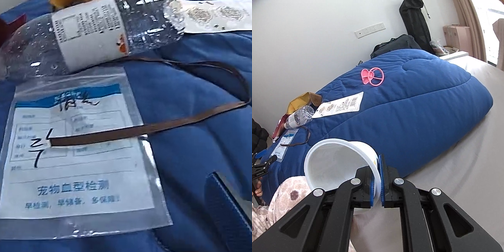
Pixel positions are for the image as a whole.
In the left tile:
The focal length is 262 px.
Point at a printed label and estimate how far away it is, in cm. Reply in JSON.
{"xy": [77, 159], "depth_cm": 16.6}
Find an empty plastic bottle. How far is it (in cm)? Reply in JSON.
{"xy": [91, 35], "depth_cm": 22.1}
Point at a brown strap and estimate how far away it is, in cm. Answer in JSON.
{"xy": [188, 120], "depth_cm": 18.1}
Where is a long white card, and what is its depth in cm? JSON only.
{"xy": [243, 13], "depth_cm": 27.0}
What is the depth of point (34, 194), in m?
0.143
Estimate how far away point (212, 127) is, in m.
0.175
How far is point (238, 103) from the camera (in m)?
0.188
